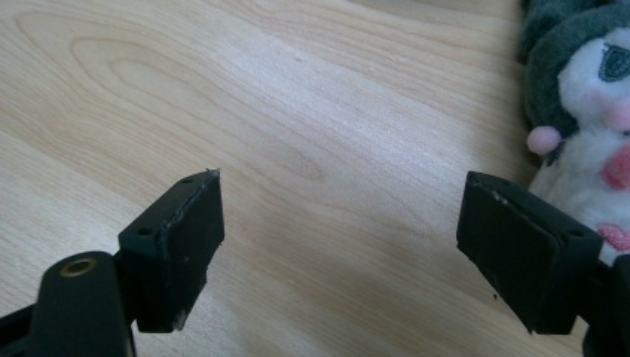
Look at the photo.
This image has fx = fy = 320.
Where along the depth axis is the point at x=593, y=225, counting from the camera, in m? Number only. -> 0.082
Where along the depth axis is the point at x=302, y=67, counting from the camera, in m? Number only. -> 0.139
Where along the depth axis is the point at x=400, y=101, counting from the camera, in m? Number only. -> 0.135
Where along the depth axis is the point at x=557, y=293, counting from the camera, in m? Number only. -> 0.066
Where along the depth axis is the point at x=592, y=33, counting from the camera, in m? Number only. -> 0.102
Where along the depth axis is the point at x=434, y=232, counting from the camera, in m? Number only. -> 0.122
